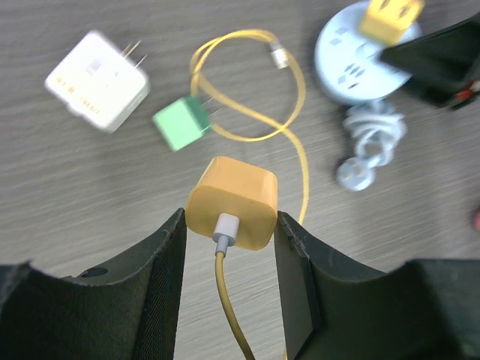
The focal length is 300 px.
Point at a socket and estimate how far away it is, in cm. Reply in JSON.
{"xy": [356, 63], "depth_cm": 30.4}
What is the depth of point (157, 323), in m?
0.087
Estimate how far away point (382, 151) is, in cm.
32.3
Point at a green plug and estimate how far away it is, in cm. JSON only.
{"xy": [183, 123], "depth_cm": 28.0}
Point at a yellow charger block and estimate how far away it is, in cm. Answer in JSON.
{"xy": [232, 203], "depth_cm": 13.3}
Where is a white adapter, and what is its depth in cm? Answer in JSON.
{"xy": [98, 80], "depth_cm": 23.3}
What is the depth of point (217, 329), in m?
0.335
